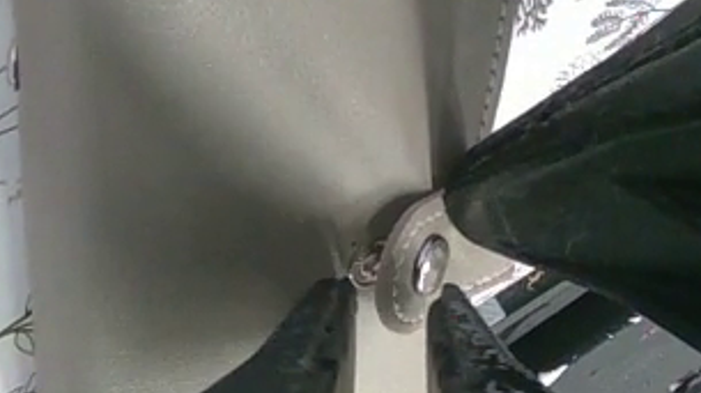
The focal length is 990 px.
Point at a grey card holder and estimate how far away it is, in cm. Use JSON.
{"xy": [263, 58], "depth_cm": 12.3}
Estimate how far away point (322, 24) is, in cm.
12.7
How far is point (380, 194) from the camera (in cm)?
14.9
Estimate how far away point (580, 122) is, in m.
0.128
